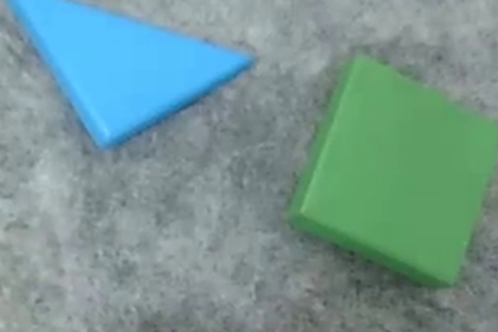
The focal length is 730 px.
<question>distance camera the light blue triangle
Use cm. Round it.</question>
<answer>I'd say 14 cm.</answer>
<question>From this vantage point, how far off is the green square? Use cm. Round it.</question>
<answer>I'd estimate 14 cm.</answer>
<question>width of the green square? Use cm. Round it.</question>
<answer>Looks like 4 cm.</answer>
